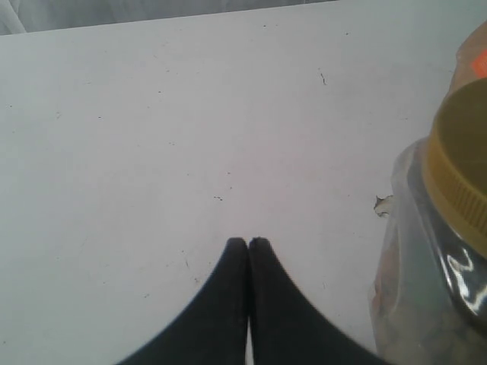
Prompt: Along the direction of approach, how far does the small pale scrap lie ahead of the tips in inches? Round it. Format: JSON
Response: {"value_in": 7}

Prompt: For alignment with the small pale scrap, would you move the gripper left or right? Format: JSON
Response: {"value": "right"}

